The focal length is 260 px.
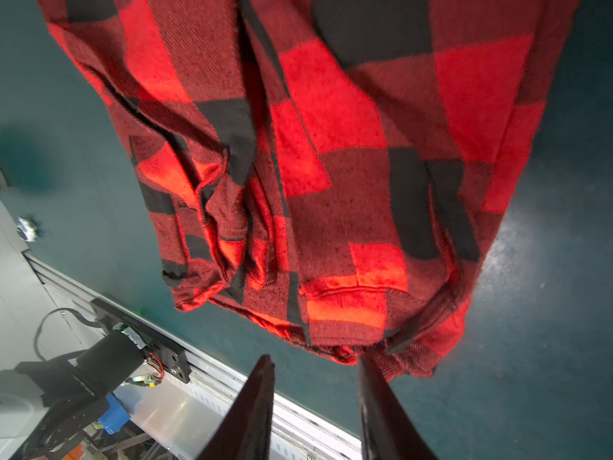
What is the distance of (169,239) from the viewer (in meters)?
0.202

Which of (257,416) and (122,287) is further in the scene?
(122,287)

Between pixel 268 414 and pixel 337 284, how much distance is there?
7.3 centimetres

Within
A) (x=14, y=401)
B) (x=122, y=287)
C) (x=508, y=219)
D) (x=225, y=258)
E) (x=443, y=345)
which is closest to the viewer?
(x=508, y=219)

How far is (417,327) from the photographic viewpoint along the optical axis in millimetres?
137

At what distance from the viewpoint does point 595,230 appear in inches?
3.87

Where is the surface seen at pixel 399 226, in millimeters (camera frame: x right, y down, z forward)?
(42, -2, 115)

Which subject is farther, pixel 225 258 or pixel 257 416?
pixel 225 258

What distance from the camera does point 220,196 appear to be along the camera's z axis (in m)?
0.142

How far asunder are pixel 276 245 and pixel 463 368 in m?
0.132

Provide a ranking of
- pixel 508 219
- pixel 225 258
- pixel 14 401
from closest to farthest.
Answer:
1. pixel 508 219
2. pixel 225 258
3. pixel 14 401

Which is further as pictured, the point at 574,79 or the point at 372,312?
the point at 372,312

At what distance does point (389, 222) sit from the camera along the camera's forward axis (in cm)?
11.6

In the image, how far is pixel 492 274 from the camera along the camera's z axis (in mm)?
123

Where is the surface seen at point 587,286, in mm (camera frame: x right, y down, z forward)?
(118, 22, 108)

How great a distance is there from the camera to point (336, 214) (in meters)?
0.124

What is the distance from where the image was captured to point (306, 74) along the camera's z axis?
9.7 cm

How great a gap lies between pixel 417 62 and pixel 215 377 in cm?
38.5

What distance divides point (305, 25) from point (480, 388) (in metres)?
0.201

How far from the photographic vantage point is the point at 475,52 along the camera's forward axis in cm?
7.7

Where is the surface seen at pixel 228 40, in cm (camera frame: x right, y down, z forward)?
(-3.0, -6.9, 9.8)

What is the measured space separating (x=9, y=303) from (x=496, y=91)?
775mm

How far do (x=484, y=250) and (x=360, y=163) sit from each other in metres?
0.065
